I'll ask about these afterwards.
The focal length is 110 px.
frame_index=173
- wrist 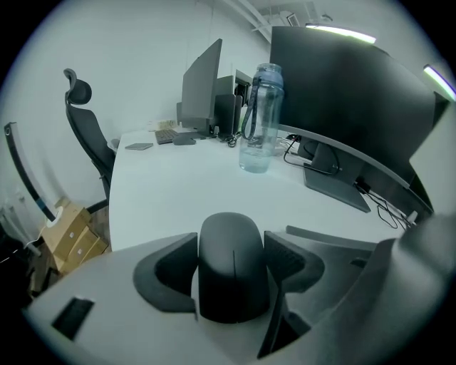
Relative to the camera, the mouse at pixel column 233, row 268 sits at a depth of 0.065 metres.
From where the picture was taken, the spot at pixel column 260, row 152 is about 0.240 metres away.
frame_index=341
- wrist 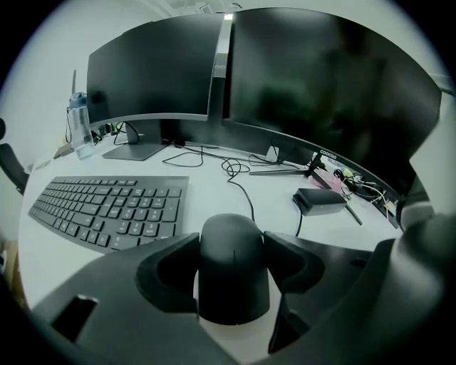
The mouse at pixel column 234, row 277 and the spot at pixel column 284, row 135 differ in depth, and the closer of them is the mouse at pixel column 234, row 277.
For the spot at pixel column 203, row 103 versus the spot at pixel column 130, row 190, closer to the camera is the spot at pixel column 130, row 190.
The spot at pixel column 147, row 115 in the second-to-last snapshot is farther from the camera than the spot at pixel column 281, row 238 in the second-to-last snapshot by 0.816 metres.
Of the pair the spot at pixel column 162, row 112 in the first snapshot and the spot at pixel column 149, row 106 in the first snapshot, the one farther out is the spot at pixel column 162, row 112 in the first snapshot.
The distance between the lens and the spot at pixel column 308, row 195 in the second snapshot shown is 0.180 metres.
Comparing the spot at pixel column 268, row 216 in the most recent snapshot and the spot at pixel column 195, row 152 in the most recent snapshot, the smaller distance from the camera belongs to the spot at pixel column 268, row 216 in the most recent snapshot.
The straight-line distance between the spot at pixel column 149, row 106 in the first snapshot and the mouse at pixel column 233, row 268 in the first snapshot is 1.476 metres.
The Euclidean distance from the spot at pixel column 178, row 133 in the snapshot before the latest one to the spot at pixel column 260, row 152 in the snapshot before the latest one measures 0.566 metres.
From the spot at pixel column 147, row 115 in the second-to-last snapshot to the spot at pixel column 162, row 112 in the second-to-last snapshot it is 0.175 metres.
